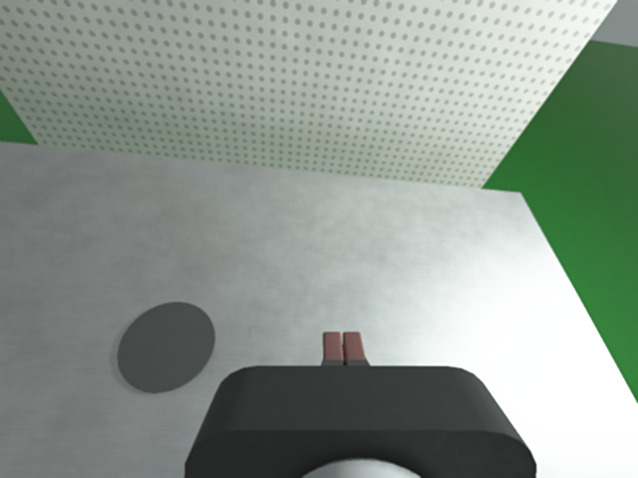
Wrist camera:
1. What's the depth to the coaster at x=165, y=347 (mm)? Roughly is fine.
329 mm
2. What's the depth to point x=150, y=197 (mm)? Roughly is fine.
454 mm
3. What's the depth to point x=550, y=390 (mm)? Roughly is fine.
355 mm
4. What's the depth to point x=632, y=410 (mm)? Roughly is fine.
353 mm
